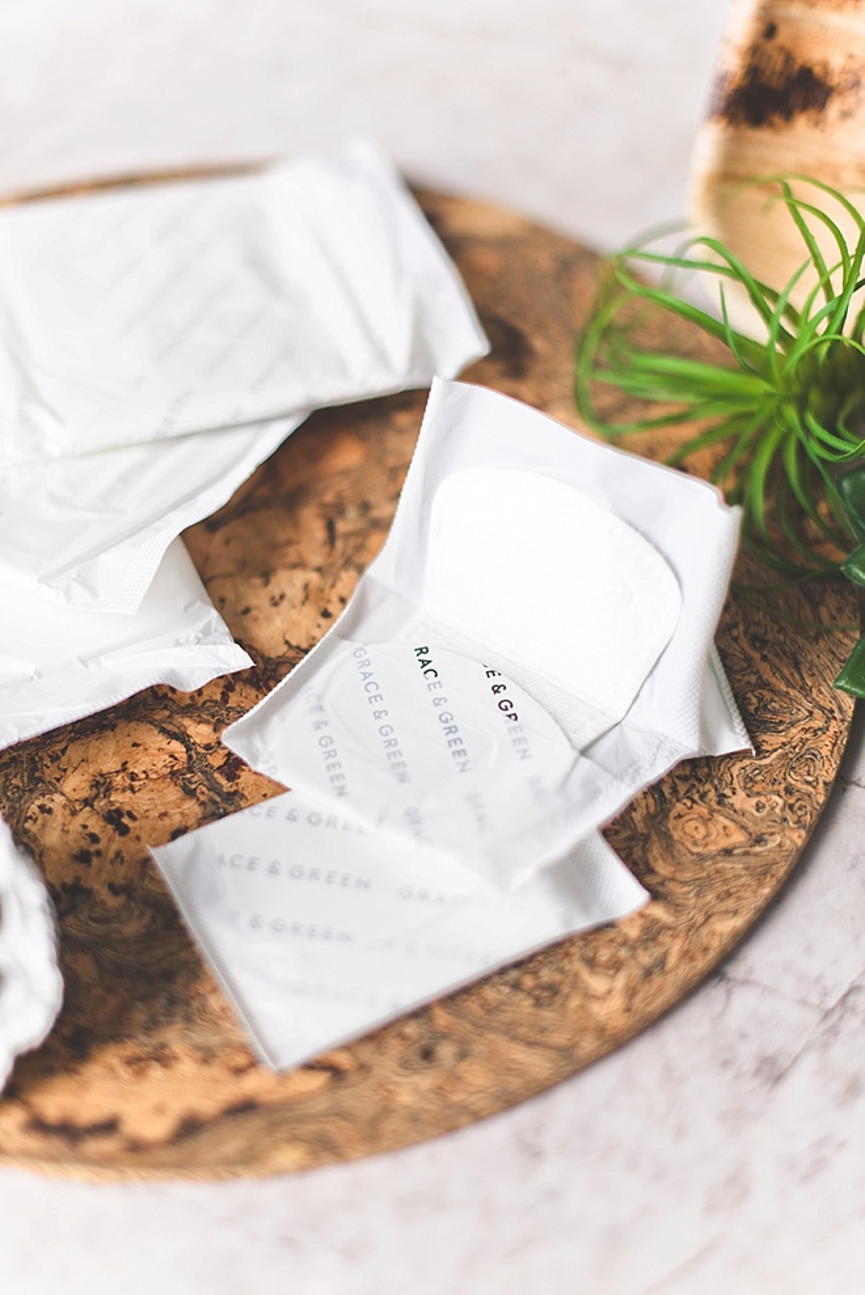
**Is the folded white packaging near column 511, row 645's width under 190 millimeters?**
yes

